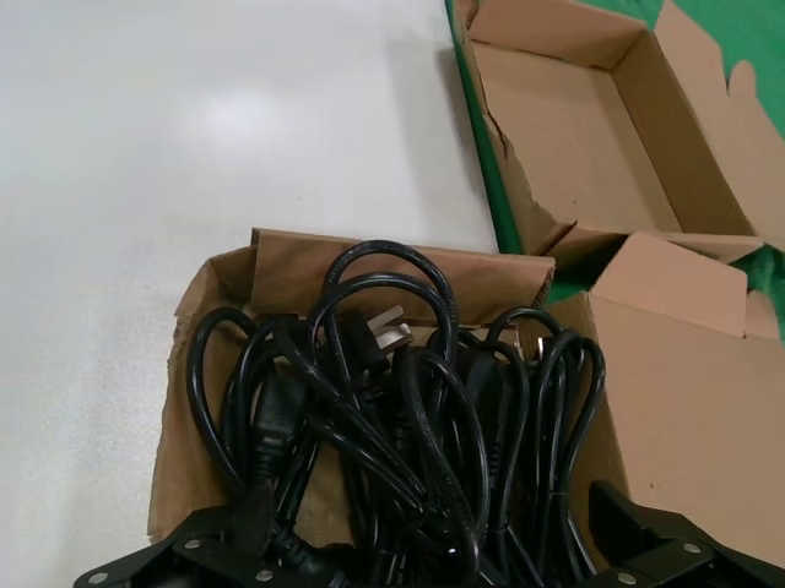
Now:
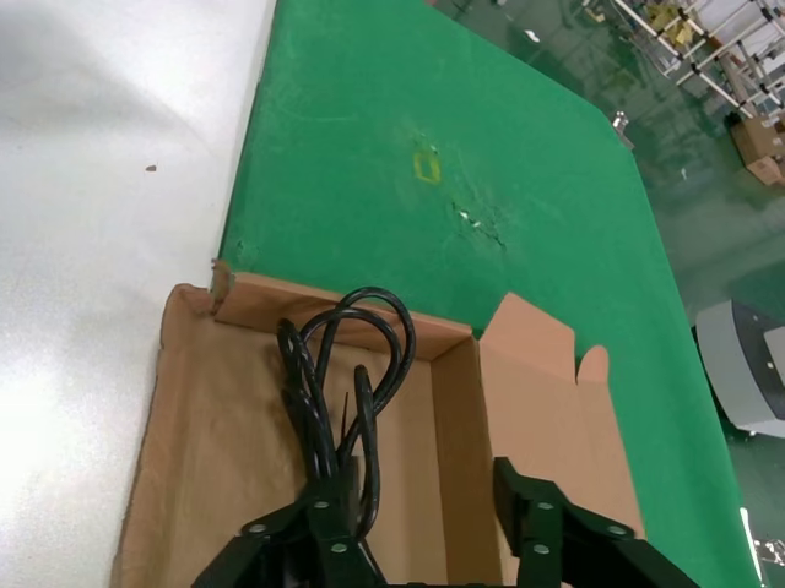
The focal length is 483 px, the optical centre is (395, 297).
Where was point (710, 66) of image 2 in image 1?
out of view
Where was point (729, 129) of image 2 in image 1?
out of view
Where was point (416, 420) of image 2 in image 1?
[613, 105]
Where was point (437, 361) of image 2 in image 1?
[617, 67]
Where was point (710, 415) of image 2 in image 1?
out of view
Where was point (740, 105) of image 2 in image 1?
out of view
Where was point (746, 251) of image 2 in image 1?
out of view
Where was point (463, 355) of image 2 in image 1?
[641, 47]
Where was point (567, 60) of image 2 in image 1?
out of view
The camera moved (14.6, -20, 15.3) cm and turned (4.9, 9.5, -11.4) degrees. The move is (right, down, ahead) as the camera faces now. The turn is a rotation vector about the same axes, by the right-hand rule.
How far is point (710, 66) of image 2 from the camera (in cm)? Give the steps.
Same point in image 1: out of view, so can't triangulate
Depth by eye ≈ 438.3 cm
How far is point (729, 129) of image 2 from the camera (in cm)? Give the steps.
Same point in image 1: out of view, so can't triangulate
Depth by eye ≈ 423.6 cm
